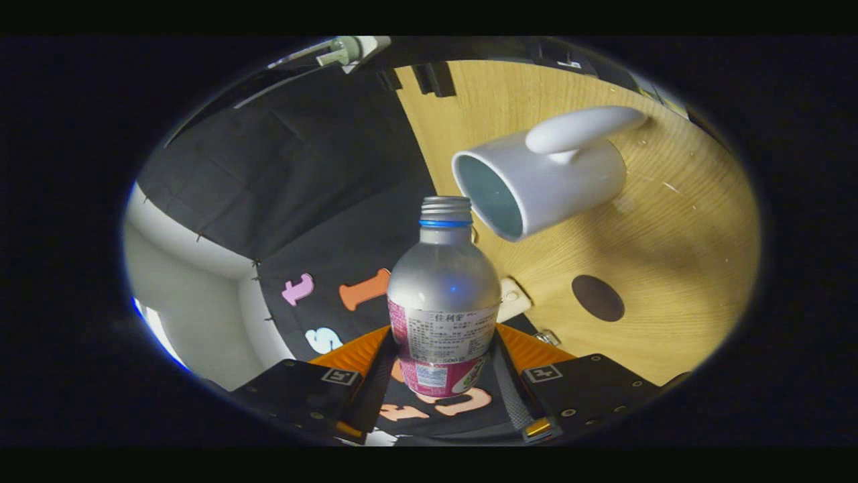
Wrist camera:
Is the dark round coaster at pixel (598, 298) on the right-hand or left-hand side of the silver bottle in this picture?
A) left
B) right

B

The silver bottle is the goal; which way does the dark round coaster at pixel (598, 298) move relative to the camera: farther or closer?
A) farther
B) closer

B

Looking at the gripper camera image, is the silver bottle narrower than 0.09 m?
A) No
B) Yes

B

